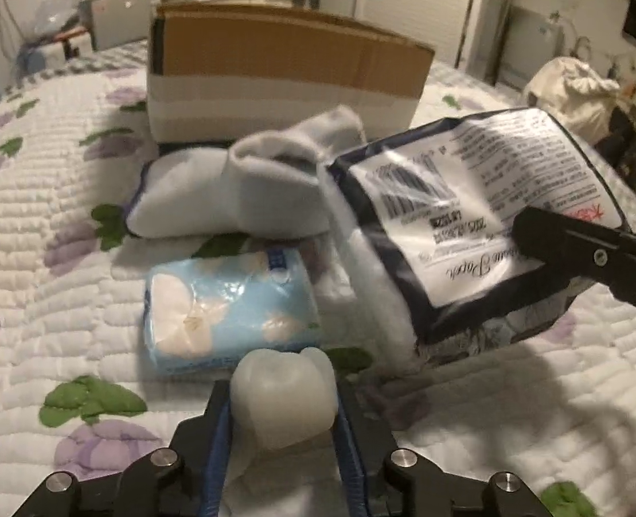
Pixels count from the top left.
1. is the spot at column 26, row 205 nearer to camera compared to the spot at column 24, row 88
yep
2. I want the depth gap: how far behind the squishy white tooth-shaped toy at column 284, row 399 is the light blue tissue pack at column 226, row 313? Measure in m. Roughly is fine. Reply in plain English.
Behind the squishy white tooth-shaped toy at column 284, row 399, at a greater camera distance, sits the light blue tissue pack at column 226, row 313, by 0.05 m.
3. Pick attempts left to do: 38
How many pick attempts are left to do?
38 pick attempts
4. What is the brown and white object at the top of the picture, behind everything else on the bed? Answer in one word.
Box
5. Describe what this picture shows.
A gripper holds a soft white object above a floral quilt, with a light blue packet, a rolled white and grey cloth item, a cardboard box and a printed plastic package held by another dark gripper nearby.
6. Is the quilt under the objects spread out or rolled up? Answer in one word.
Spread
